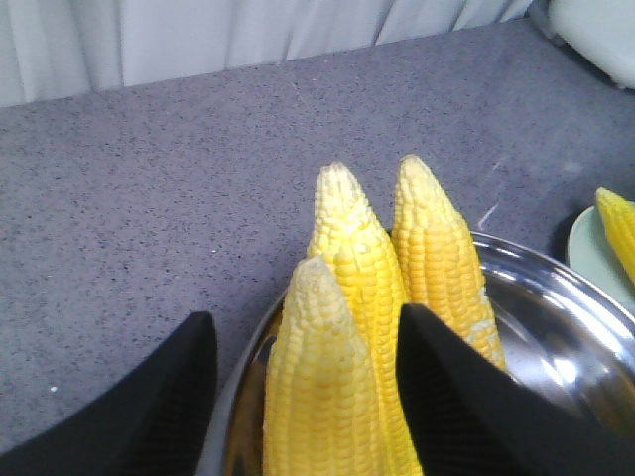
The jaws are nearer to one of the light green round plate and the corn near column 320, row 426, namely the corn.
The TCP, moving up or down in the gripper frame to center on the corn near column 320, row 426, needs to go 2.5 inches down.
